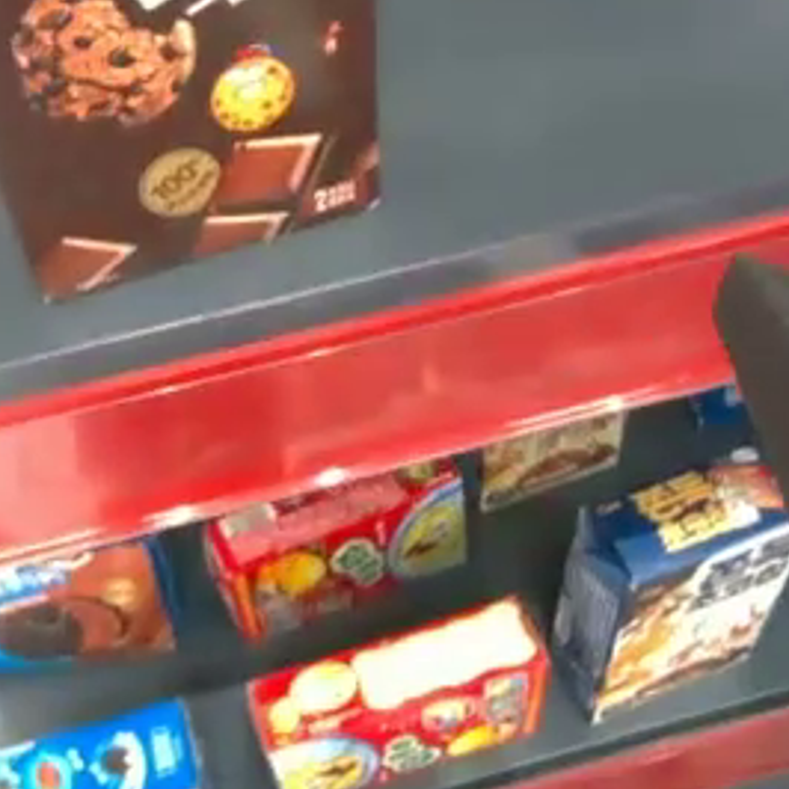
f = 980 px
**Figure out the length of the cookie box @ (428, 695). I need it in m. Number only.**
0.138

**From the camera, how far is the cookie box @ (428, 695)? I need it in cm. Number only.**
44.4

